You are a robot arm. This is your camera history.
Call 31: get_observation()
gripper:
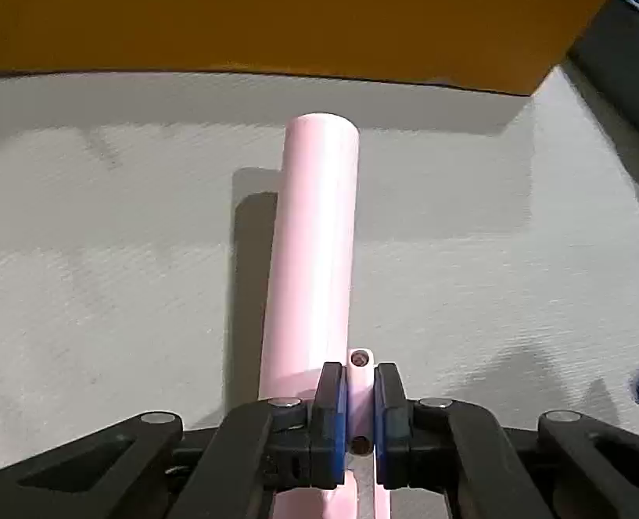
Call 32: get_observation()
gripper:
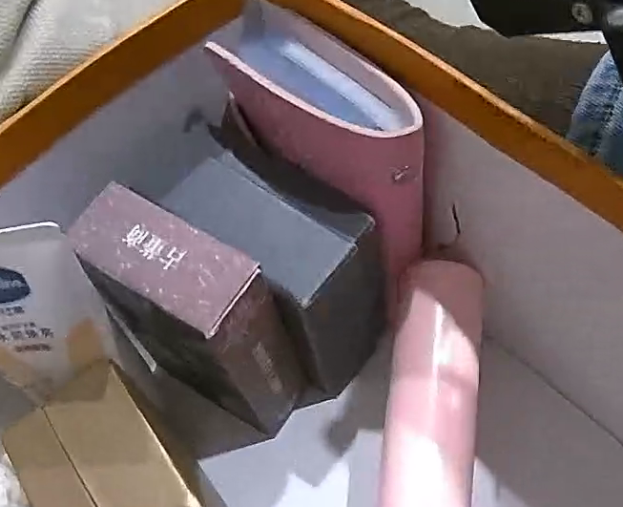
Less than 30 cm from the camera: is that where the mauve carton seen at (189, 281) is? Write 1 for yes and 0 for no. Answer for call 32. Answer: 1
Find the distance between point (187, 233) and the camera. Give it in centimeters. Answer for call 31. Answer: 21.9 cm
